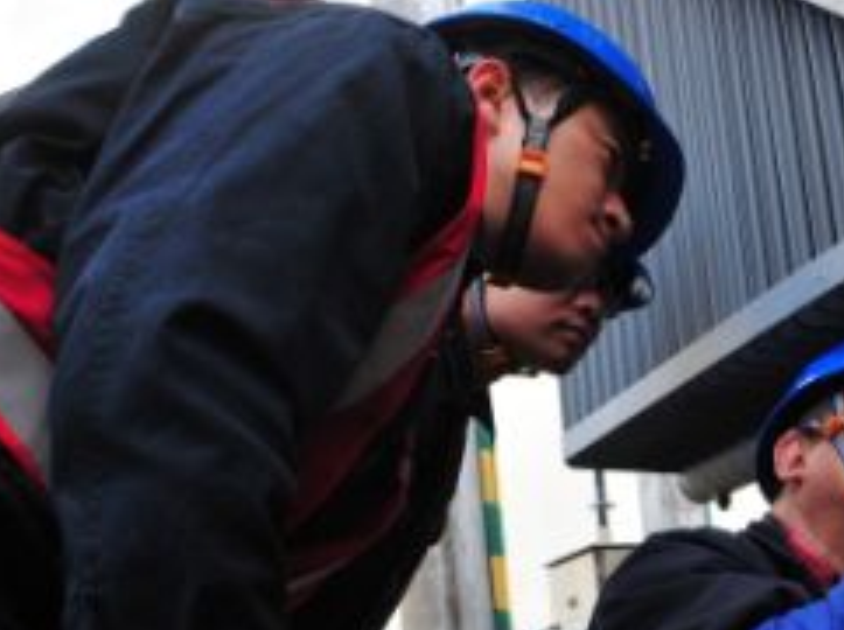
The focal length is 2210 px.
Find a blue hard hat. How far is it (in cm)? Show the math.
Position in the image: (607, 75)
Endpoints: (499, 1), (681, 194)
Apparent span = sqrt((681 - 499)**2 + (194 - 1)**2) = 265 px
Real span ~ 25.7 cm
Depth = focal length * real span / apparent span = 2210 * 25.7 / 265 = 214.3 cm
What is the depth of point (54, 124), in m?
1.694
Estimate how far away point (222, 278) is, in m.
1.558
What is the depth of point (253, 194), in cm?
159.0
